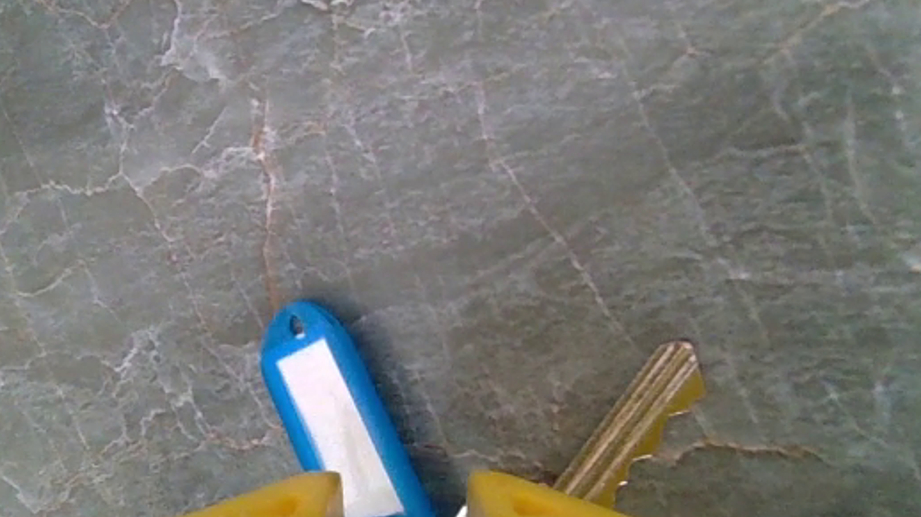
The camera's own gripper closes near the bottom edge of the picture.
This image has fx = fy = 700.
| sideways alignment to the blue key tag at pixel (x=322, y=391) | left: 13 mm |
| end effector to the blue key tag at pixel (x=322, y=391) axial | 22 mm |
